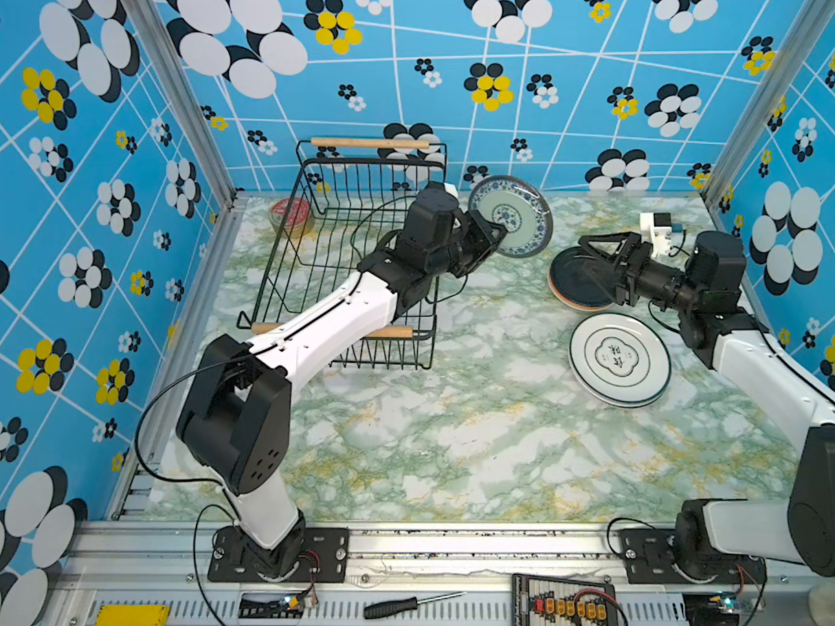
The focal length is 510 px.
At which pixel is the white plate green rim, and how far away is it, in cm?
(618, 359), 92.3 cm
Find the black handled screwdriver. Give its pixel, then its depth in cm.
(405, 603), 70.7 cm
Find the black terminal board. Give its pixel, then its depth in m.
(541, 602), 0.699 m
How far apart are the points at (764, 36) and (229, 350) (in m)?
1.06
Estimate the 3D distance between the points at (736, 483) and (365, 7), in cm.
102.6
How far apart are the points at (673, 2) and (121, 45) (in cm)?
98.5
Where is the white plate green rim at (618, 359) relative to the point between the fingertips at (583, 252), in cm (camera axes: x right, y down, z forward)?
9.4, 19.7, 10.5
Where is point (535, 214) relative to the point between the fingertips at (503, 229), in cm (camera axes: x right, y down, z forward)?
5.7, -2.6, 2.7
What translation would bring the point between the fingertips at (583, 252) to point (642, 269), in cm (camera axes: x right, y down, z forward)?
6.4, 2.3, -7.8
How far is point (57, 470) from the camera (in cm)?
73.0
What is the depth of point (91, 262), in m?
0.80
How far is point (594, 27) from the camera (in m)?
0.95
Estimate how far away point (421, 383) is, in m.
0.93
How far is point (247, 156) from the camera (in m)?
1.19
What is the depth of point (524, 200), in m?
0.85
